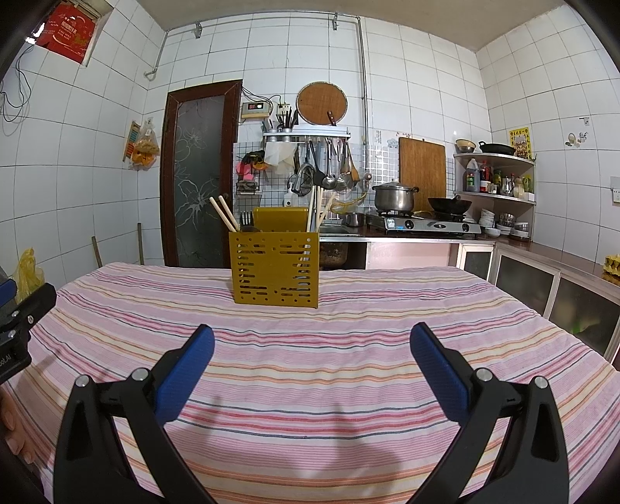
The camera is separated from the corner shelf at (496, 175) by 58 in.
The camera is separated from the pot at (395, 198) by 51 in.
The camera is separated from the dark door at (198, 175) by 63 in.
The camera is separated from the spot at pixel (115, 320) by 11 in.
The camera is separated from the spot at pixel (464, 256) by 48 in.
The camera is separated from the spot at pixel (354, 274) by 21 in.
